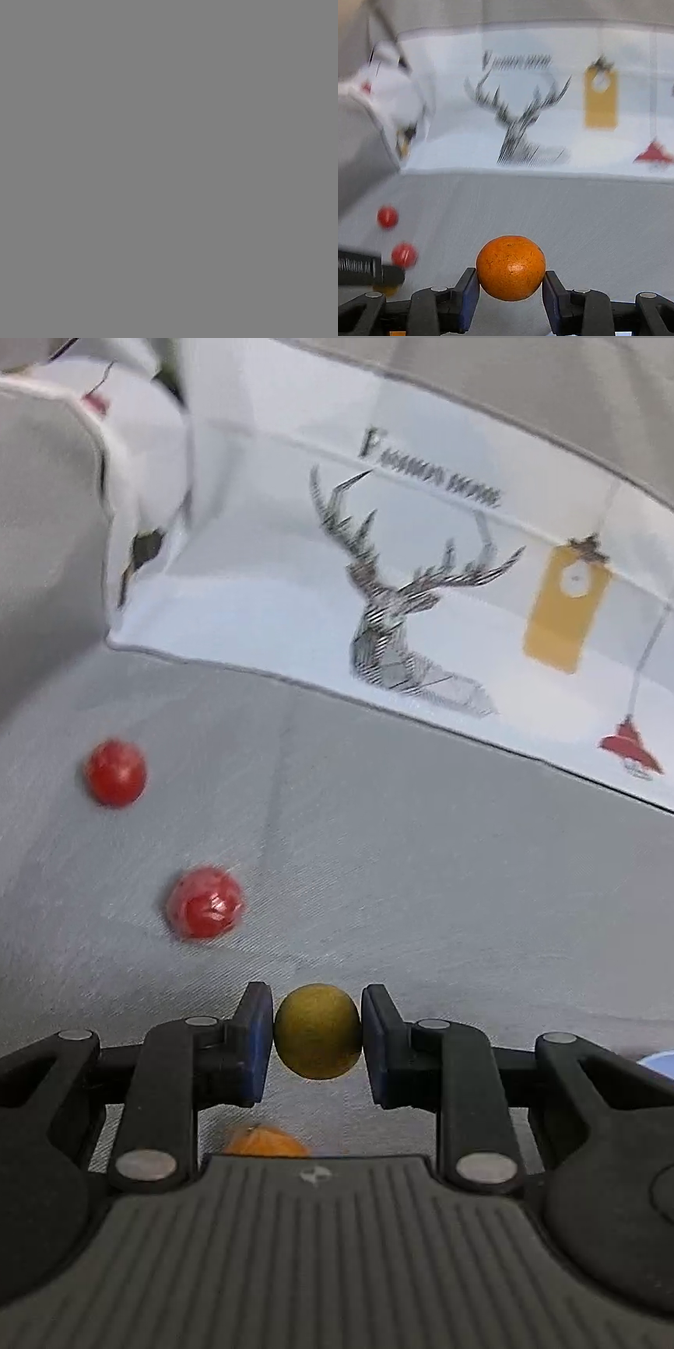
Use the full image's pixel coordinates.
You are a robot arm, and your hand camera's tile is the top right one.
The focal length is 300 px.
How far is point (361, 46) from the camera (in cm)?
57.9
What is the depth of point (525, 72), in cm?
51.8
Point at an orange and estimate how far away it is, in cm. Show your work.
Pixel: (511, 268)
Edge pixels: (475, 268), (546, 268)
Apparent size = 546 - 475 = 71 px
True size ~ 3.3 cm
Distance from the camera = focal length * true size / apparent size = 300 * 3.3 / 71 = 13.9 cm
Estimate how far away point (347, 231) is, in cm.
39.4
